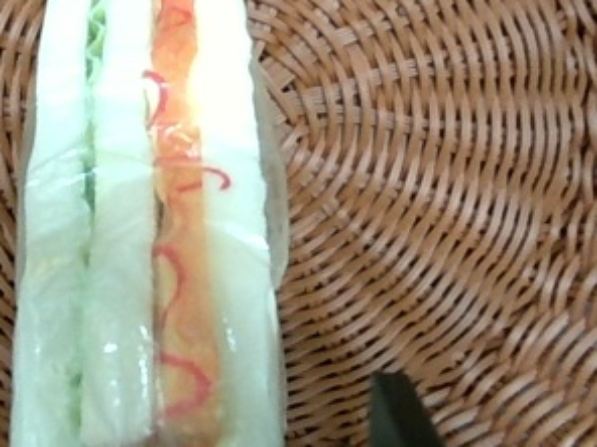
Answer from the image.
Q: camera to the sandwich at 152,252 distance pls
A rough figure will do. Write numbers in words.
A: fourteen centimetres
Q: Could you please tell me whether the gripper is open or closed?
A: I can't tell for certain, because only a single dark tip is visible at the bottom edge of the photo.
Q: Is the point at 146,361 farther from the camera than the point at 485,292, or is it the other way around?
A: the point at 485,292
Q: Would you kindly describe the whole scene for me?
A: A sandwich in clear plastic wrap lies on the left side of a brown woven wicker surface. Its white bread has a green filling in one layer and an orange filling with red strands in another. A dark tip, probably part of the gripper, pokes in from the bottom edge.
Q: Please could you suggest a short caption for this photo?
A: Wrapped sandwich on brown wicker
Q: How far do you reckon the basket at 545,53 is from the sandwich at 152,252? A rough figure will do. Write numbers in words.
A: fifteen centimetres
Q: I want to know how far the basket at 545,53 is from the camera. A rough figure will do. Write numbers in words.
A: twenty-four centimetres
